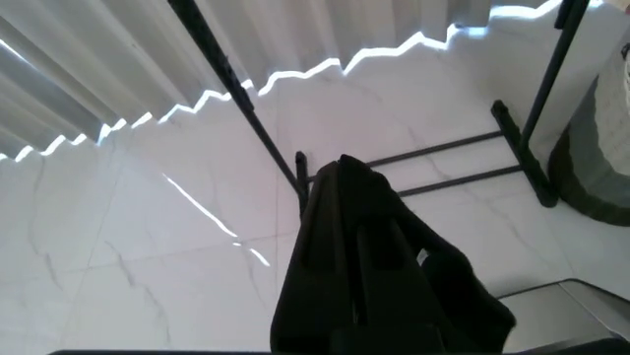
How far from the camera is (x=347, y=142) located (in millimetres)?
1199

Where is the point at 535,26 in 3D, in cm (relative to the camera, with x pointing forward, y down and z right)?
(121.9, -59.4, 86.7)

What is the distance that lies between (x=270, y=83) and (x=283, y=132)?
0.933ft

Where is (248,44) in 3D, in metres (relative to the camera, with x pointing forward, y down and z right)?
(1.278, -0.540, -0.255)

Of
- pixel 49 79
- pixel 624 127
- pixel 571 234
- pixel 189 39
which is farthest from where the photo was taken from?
pixel 49 79

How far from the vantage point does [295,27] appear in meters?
1.222

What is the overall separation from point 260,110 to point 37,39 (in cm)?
85.0

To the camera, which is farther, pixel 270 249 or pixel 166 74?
pixel 166 74

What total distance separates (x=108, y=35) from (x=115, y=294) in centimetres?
95.4

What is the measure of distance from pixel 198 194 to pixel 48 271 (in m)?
0.676

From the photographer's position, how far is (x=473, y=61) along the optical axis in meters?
1.222

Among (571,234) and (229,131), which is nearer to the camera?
(571,234)

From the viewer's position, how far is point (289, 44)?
4.219 feet

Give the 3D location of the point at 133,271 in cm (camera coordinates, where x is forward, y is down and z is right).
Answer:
(116.1, 33.7, -65.4)

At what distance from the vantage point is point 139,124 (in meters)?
1.567

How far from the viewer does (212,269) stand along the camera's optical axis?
3.546 feet

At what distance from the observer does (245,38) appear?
4.109 feet

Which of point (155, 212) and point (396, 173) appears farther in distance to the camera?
point (155, 212)

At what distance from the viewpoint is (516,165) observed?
97.7cm

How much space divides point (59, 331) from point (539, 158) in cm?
170.9

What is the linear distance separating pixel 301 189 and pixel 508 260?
627mm

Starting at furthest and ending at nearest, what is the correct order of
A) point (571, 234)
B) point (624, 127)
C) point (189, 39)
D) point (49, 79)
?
point (49, 79)
point (189, 39)
point (571, 234)
point (624, 127)

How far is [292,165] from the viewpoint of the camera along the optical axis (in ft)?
3.993
